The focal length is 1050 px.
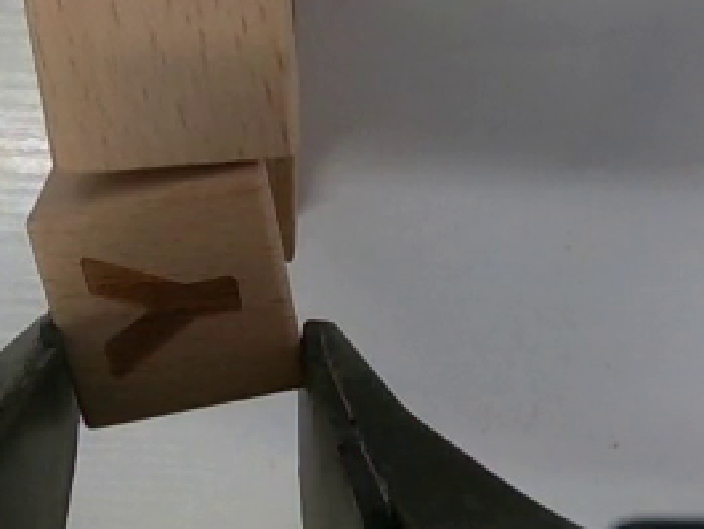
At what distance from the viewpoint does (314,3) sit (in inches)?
7.48

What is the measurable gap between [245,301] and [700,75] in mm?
110

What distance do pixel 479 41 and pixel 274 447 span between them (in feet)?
0.321

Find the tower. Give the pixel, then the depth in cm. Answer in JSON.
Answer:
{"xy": [158, 22], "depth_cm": 11.6}

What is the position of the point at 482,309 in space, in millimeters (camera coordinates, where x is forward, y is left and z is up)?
(218, -26, -9)

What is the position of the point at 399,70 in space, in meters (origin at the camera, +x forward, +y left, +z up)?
(0.196, -0.009, 0.036)

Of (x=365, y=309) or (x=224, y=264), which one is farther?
(x=365, y=309)

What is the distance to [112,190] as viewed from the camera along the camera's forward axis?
125 mm

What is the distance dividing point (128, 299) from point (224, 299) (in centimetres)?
1.2

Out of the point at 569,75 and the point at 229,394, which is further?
the point at 569,75

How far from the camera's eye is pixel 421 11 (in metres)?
0.191

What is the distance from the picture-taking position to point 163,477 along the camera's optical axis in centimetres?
23.4

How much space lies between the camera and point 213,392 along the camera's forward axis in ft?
0.441

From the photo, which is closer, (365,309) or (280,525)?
(365,309)

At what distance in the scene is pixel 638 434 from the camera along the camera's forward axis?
232mm

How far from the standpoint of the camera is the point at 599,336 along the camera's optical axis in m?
0.221

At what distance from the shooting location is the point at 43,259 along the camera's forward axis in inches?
4.92
